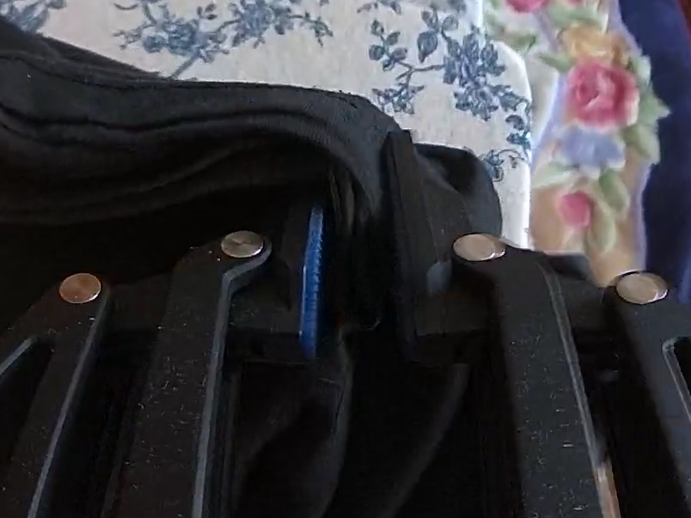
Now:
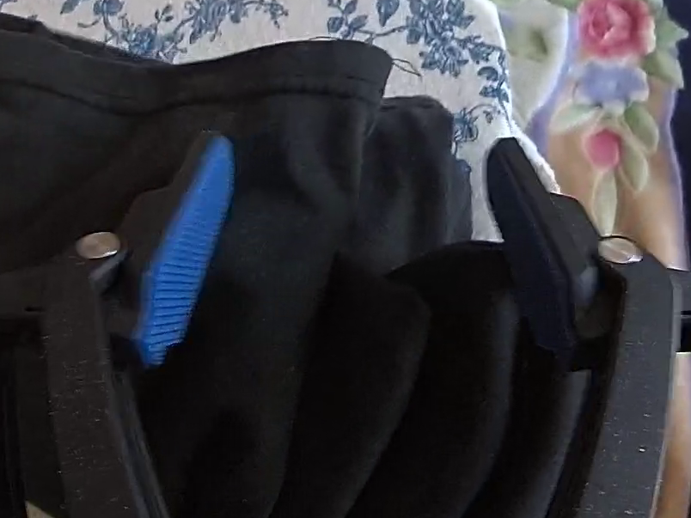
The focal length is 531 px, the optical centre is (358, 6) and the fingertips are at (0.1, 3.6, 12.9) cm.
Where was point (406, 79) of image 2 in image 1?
[439, 115]
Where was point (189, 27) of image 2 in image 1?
[232, 29]
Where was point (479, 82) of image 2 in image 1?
[506, 128]
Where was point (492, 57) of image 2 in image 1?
[519, 107]
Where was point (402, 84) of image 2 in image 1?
[436, 120]
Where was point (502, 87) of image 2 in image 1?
[526, 136]
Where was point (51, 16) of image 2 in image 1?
out of view
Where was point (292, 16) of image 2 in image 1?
[336, 37]
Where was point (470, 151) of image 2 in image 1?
[499, 191]
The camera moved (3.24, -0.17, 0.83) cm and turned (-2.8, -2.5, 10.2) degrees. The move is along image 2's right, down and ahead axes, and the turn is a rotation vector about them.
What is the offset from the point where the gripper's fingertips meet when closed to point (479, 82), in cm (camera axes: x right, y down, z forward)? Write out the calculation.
Same point in image 1: (506, 128)
Lens distortion: too large to triangulate
Depth ≈ 21.1 cm
Right of the camera = (x − centre x) × depth ÷ focal length = (479 − 358) × 21.1 ÷ 531 = 4.8 cm
Down from the camera = (y − centre y) × depth ÷ focal length = (82 − 6) × 21.1 ÷ 531 = 3.0 cm
From the fingertips = (right, down, depth) − fingertips = (4.8, 3.0, 21.1) − (0.1, 3.6, 12.9) = (4.7, -0.6, 8.2) cm
Would closing now pinch that exact spot? no
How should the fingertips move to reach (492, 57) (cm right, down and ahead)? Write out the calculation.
Same point in image 1: (519, 107)
Lens distortion: too large to triangulate
Depth ≈ 22.1 cm
Right of the camera = (x − centre x) × depth ÷ focal length = (492 − 358) × 22.1 ÷ 531 = 5.6 cm
Down from the camera = (y − centre y) × depth ÷ focal length = (57 − 6) × 22.1 ÷ 531 = 2.1 cm
From the fingertips = (right, down, depth) − fingertips = (5.6, 2.1, 22.1) − (0.1, 3.6, 12.9) = (5.5, -1.5, 9.2) cm
Would closing now pinch that exact spot? no
